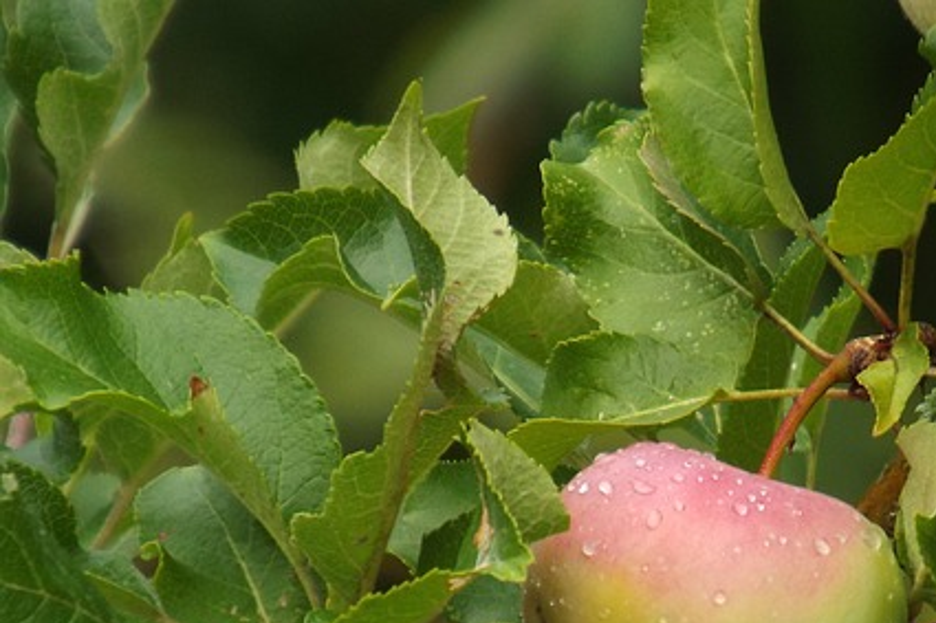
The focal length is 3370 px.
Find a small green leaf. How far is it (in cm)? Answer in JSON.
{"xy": [445, 219], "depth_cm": 55.5}
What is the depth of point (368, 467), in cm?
55.4
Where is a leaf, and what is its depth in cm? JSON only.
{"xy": [646, 269], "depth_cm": 61.9}
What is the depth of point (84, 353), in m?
0.577
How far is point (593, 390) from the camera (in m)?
0.593
